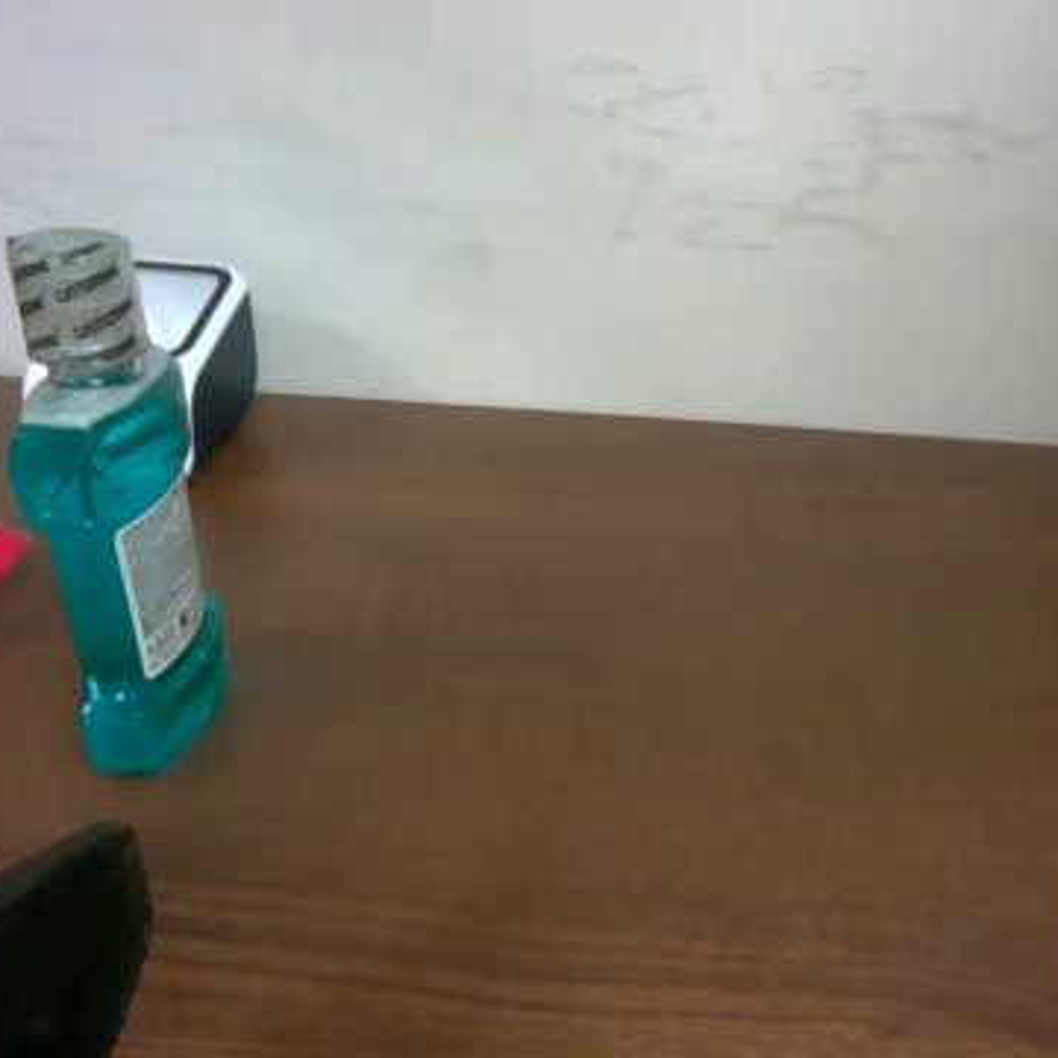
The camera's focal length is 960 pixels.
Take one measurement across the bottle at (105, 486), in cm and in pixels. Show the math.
Physical size ≈ 17.7 cm
Opposite edges: (63, 230), (152, 770)
Apparent size = √((152 - 63)² + (770 - 230)²) = 547 px
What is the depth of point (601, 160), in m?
0.559
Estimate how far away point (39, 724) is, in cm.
34.9
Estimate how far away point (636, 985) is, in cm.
27.1
